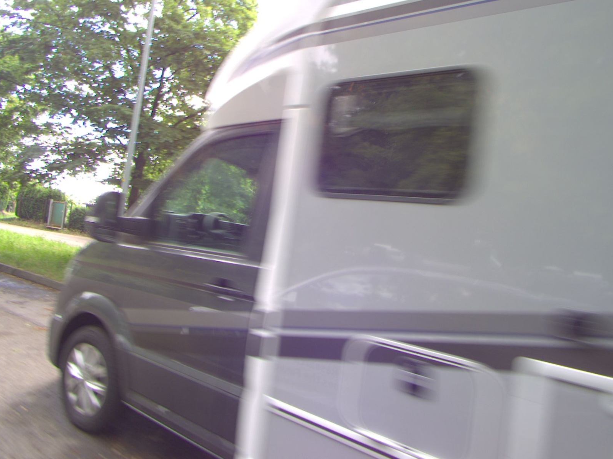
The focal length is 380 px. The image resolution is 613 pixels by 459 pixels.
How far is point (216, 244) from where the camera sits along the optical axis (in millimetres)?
2400

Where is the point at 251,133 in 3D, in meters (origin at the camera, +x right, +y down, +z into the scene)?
(-0.32, -0.53, 2.19)

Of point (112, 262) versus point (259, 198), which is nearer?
point (259, 198)

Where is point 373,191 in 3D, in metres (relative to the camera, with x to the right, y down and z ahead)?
(0.32, -0.17, 1.82)

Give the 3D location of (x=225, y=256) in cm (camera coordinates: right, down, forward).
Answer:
(-47, 15, 215)

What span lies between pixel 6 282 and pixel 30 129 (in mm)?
4773

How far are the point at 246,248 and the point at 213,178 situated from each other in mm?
550

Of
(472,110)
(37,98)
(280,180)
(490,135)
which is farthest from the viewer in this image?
(37,98)

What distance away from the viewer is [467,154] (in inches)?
56.1

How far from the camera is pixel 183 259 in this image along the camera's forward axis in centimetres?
227

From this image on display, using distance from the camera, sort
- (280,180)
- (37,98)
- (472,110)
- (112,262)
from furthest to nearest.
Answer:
1. (37,98)
2. (112,262)
3. (280,180)
4. (472,110)

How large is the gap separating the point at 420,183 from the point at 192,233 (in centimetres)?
168

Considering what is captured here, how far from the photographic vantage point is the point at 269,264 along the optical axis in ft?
6.37

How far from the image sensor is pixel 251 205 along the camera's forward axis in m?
2.04

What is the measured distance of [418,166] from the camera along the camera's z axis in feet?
5.19

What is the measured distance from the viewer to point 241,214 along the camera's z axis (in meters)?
2.31

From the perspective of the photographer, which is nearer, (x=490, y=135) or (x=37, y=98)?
(x=490, y=135)

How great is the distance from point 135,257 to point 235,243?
719 millimetres

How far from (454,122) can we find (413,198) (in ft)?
1.16

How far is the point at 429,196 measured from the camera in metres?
1.40

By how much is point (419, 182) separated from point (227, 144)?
1.24 meters

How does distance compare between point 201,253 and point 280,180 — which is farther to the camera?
point 201,253

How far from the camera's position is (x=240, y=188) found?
84.1 inches
